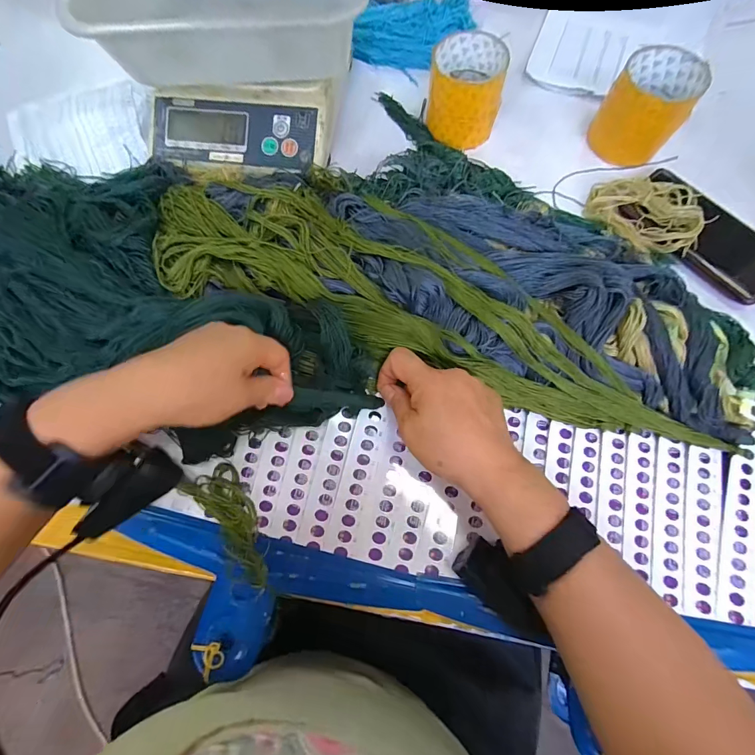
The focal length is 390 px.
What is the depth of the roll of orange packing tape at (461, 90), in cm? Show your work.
Endpoints: (479, 30), (454, 148)
True size ≈ 13.9 cm
Apparent size = sqrt((479 - 454)^2 + (148 - 30)^2) = 121 px
Distance = focal length * true size / apparent size = 390 * 13.9 / 121 = 44.8 cm
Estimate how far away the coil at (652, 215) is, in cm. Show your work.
Endpoints: (582, 213), (704, 213)
True size ≈ 12.9 cm
Apparent size = 704 - 582 = 122 px
Distance = focal length * true size / apparent size = 390 * 12.9 / 122 = 41.2 cm
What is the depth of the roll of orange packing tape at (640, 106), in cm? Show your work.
Endpoints: (684, 48), (606, 163)
True size ≈ 15.4 cm
Apparent size = sqrt((684 - 606)^2 + (163 - 48)^2) = 139 px
Distance = focal length * true size / apparent size = 390 * 15.4 / 139 = 43.2 cm
